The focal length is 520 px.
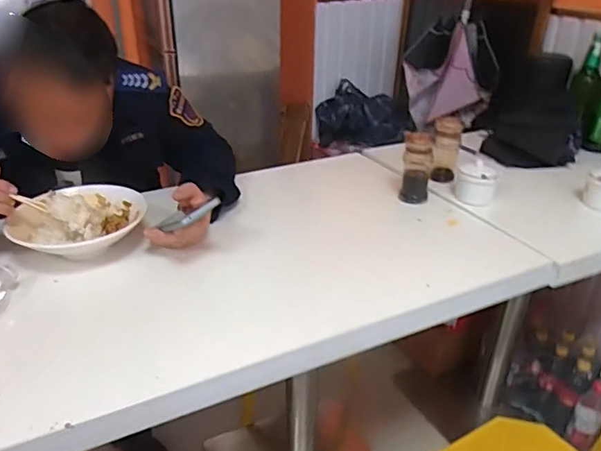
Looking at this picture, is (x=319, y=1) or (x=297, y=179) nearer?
(x=297, y=179)

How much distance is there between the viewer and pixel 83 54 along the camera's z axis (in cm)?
82.6

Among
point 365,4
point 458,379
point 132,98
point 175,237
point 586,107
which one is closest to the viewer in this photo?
point 175,237

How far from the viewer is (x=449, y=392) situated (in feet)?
5.251

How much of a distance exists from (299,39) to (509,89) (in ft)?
2.389

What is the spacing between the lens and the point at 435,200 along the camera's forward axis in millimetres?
1109

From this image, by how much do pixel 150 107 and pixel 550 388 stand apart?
49.57 inches

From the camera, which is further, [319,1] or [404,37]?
[404,37]

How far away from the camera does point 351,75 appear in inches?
82.66

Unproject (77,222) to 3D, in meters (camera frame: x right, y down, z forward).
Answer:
(-0.367, -0.005, 0.840)

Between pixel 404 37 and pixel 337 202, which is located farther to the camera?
pixel 404 37

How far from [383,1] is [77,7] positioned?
152.2 centimetres

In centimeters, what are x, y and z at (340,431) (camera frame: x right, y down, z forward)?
(12.6, 64.8, 164.2)

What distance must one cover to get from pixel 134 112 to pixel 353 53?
1219 mm

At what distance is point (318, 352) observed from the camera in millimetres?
714

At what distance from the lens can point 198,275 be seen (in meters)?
0.884

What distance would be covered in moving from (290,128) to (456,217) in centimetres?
119.1

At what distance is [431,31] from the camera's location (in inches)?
70.17

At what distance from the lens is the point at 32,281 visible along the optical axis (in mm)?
819

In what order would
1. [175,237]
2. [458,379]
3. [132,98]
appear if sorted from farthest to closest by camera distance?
[458,379], [132,98], [175,237]

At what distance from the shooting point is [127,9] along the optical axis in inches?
81.63

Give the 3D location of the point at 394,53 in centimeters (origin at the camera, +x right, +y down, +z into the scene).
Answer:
(38.5, -70.9, 216.3)

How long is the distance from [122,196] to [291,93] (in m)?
1.093
